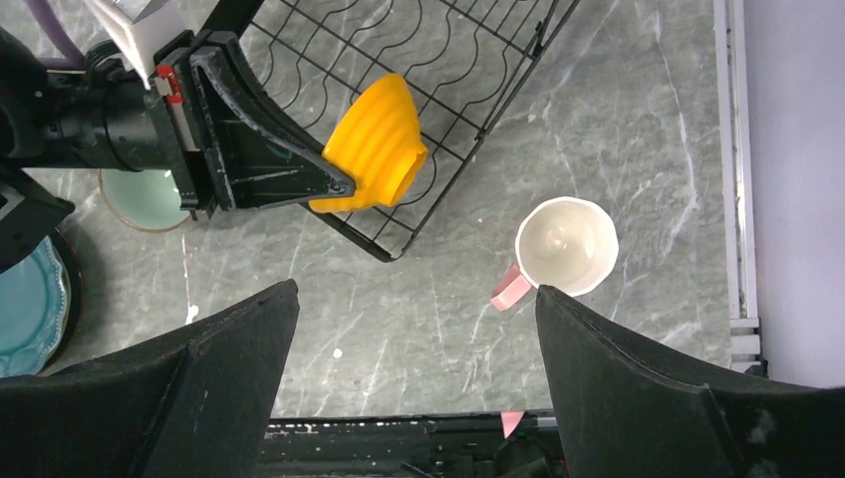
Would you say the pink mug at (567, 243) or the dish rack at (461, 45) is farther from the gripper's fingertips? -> dish rack
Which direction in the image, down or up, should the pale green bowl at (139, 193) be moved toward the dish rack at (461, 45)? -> up
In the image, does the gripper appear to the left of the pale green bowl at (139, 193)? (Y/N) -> N.
